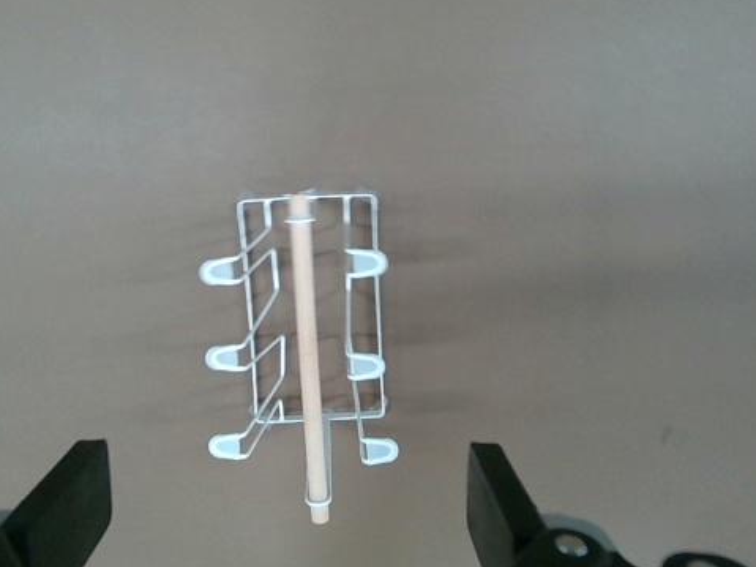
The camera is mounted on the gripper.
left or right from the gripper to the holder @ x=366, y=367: Right
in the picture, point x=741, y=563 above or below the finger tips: Below
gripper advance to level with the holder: 29.4 centimeters
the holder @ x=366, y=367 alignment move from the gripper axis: Right by 4.0 centimeters, down by 5.3 centimeters
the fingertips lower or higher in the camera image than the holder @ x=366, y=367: Lower
